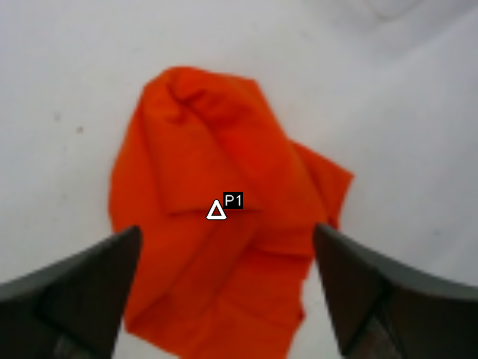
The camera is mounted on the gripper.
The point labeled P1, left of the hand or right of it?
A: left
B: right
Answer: A
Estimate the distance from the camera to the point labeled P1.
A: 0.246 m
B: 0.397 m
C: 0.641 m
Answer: A
